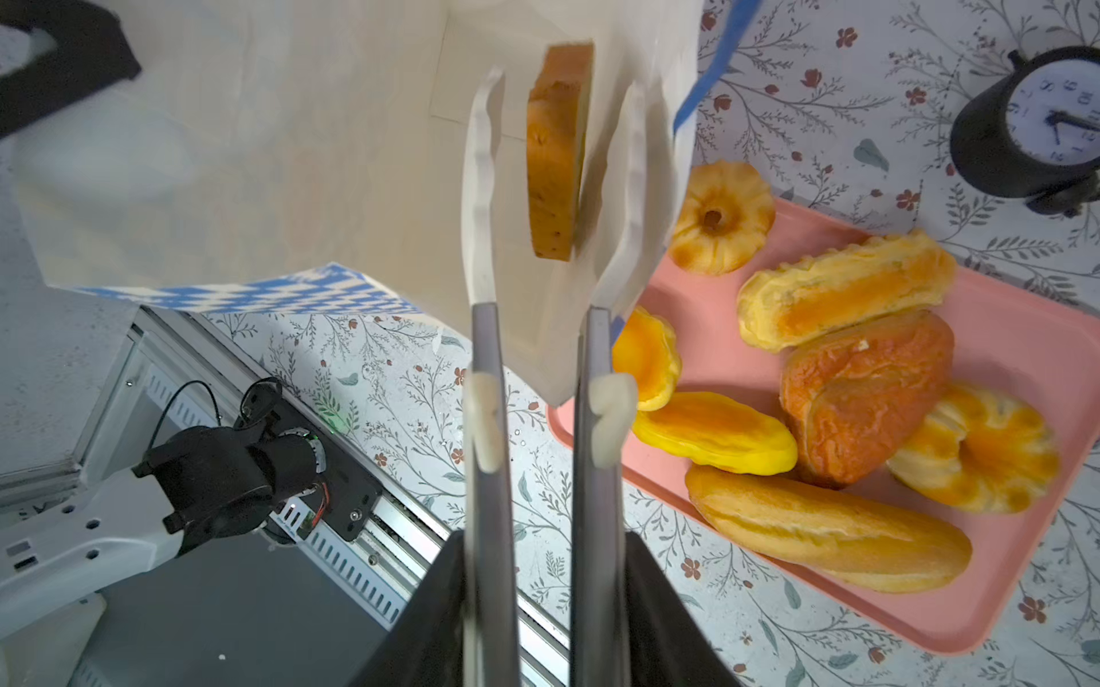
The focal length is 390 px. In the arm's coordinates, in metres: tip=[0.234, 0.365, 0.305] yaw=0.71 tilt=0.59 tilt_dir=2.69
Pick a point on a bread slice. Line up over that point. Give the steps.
Bread slice: pixel (868, 280)
Where the gripper would land: (542, 553)
Gap right in the image ≈ 0.187 m
Gap up in the image ≈ 0.100 m
Image right, in the arm's axes = (cos(yaw), sin(yaw)) = (cos(0.71), sin(0.71)) = (0.758, 0.652)
Image up, in the arm's axes = (-sin(yaw), cos(yaw)) = (-0.652, 0.758)
Move = gap right × image right + gap up × image up = 0.187 × (0.758, 0.652) + 0.100 × (-0.652, 0.758) = (0.077, 0.198) m
Goal = tip + move = (0.234, 0.365) + (0.077, 0.198) = (0.311, 0.563) m
Length of the move = √(0.077² + 0.198²) = 0.212 m
Lined up before moving (within 0.02 m)? 0.212 ≥ 0.02, so no
